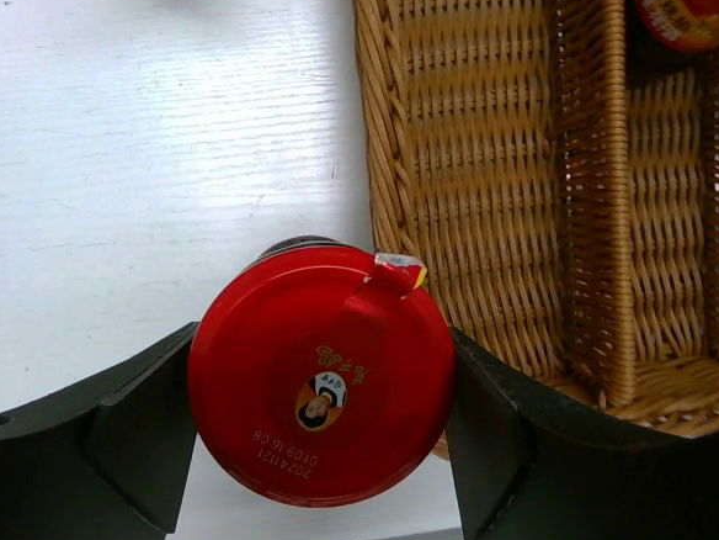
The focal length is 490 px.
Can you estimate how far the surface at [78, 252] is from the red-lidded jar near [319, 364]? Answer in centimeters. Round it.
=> 18 cm
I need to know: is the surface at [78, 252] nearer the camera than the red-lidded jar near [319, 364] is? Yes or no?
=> No
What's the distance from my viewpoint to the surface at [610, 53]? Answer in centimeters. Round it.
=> 20 cm
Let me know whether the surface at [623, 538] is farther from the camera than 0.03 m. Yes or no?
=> Yes
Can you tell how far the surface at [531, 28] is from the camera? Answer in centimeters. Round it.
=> 25 cm
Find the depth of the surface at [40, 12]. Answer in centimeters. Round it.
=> 22 cm
